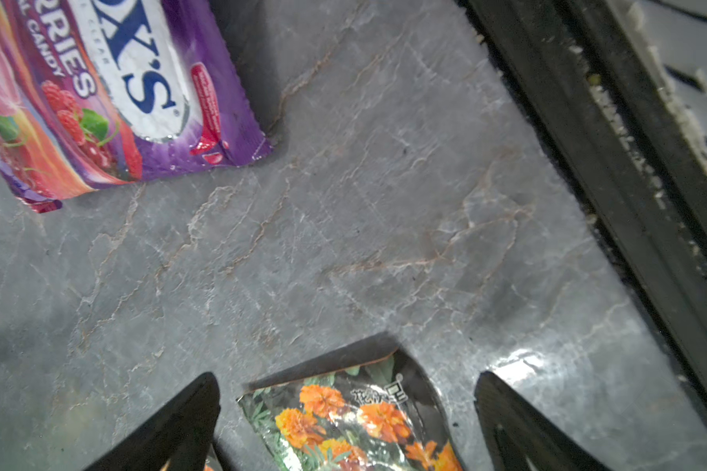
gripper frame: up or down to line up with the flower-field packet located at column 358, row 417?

down

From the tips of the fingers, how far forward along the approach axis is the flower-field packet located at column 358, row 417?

17 mm

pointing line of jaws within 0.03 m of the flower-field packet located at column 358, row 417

no

